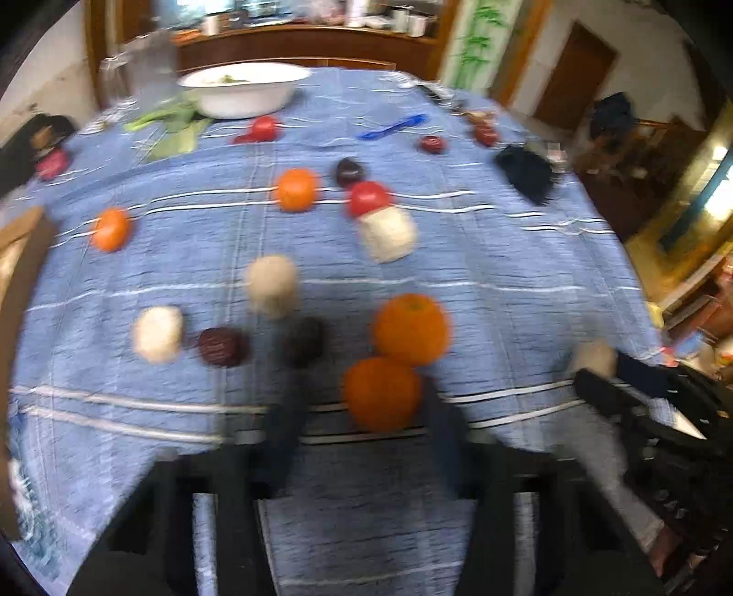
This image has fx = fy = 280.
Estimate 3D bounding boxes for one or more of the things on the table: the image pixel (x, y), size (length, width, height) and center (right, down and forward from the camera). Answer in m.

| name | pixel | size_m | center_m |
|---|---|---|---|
| white mushroom | [157, 332] | [0.030, 0.026, 0.017] | [-0.104, 0.019, 0.114] |
| orange fruit | [412, 329] | [0.033, 0.030, 0.027] | [0.018, 0.018, 0.128] |
| white mushroom | [271, 282] | [0.026, 0.025, 0.020] | [-0.047, -0.005, 0.136] |
| white mushroom | [389, 234] | [0.033, 0.021, 0.027] | [0.011, -0.034, 0.158] |

